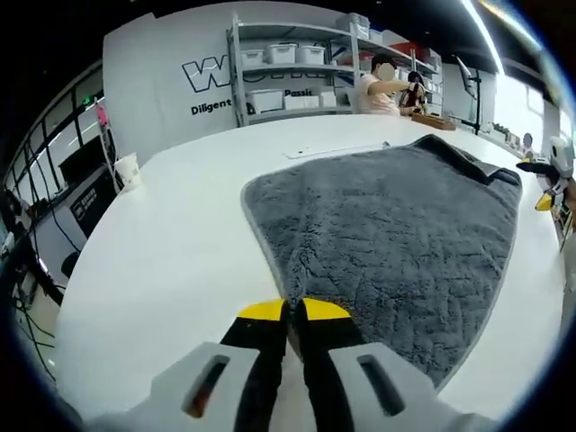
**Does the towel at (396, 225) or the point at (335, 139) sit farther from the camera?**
point at (335, 139)

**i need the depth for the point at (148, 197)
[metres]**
0.301

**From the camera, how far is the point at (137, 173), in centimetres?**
36.2

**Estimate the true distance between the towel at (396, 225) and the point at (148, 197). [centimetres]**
41.8

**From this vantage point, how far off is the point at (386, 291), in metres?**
0.116

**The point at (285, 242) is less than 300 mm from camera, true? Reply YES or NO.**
YES

